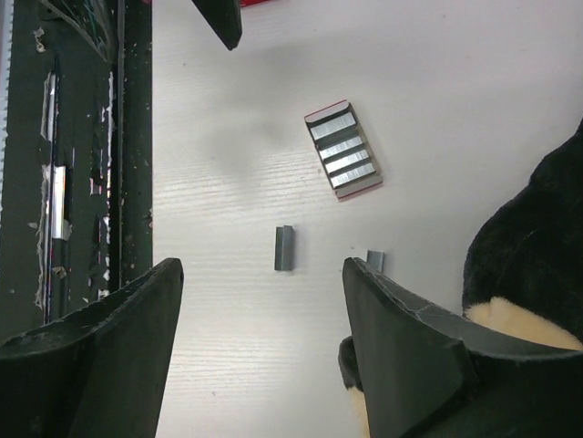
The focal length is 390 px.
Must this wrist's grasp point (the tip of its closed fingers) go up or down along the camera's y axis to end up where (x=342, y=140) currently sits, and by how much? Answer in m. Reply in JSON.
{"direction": "up", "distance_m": 0.083}

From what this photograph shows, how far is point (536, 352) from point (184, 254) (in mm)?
303

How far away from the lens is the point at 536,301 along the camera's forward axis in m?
0.216

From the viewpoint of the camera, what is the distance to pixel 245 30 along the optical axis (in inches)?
14.41

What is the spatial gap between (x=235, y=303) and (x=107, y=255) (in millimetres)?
125

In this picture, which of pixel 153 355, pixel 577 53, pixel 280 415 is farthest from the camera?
pixel 577 53

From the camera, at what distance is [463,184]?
320mm

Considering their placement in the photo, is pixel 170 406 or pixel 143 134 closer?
pixel 170 406

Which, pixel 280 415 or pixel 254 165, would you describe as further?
pixel 254 165

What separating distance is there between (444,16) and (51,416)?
1.281ft

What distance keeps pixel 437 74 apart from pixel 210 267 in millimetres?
251

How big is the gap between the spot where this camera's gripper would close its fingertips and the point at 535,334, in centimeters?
14.9

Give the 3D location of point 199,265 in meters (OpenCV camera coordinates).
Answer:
(-0.080, 0.040, 0.334)

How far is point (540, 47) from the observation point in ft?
1.088

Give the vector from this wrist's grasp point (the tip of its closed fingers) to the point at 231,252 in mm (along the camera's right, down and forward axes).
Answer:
(-40, 11, 183)

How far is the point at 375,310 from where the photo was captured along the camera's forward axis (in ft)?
0.354

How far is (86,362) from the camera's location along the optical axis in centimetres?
6.8

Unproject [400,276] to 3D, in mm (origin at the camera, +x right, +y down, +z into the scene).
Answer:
(84, 45, 314)

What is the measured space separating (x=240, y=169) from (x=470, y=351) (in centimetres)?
29.5

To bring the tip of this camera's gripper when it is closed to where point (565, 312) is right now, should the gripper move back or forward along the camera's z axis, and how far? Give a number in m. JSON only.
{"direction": "forward", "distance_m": 0.050}

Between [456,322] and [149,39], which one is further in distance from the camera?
[149,39]

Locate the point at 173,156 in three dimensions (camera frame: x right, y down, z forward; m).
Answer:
(-0.108, -0.057, 0.354)

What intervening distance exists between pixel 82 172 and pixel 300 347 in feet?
0.839

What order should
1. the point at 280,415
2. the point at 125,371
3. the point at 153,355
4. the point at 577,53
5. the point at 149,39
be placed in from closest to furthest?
1. the point at 125,371
2. the point at 153,355
3. the point at 280,415
4. the point at 577,53
5. the point at 149,39

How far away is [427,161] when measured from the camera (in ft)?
1.071

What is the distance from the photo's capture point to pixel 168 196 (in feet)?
1.140

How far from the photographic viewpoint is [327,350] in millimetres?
311
